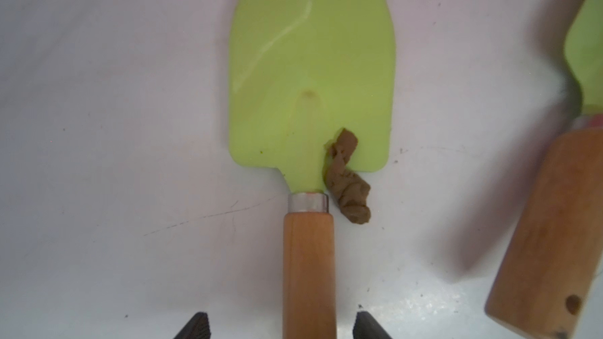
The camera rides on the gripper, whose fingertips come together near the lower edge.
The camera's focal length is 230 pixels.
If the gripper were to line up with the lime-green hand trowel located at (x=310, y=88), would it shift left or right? right
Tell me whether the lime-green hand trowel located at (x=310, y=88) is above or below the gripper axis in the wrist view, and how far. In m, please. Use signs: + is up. +0.083
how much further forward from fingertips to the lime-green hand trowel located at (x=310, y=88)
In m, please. 0.041
